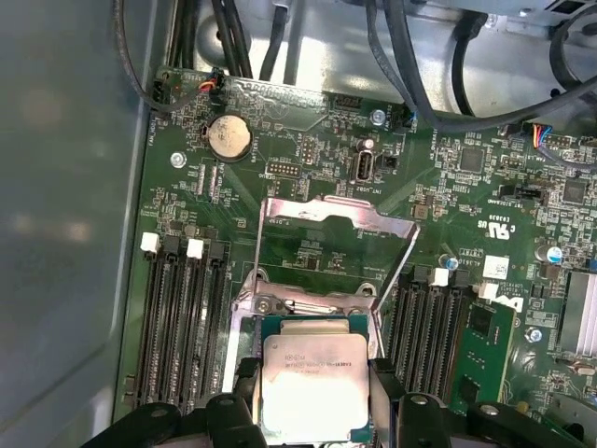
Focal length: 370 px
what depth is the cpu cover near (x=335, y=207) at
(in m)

roughly 0.186 metres

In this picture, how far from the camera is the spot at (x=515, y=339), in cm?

roughly 19.4 centimetres

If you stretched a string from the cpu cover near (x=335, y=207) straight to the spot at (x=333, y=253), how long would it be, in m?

roughly 0.023 metres

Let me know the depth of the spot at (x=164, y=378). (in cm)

roughly 18.4 centimetres

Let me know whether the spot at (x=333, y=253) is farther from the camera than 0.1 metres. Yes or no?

yes

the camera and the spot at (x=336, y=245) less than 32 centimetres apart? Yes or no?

yes

